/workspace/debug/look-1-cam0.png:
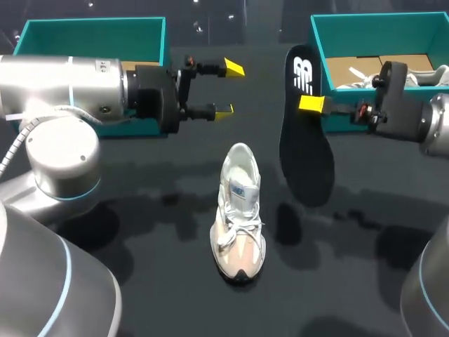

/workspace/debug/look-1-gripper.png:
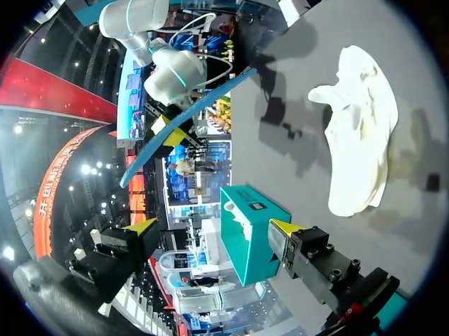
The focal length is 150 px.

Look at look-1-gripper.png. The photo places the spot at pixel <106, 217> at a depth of 4.4m.
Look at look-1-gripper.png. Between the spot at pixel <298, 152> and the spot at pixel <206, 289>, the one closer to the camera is the spot at pixel <298, 152>.
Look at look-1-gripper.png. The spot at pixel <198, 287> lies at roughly 4.4m from the camera.
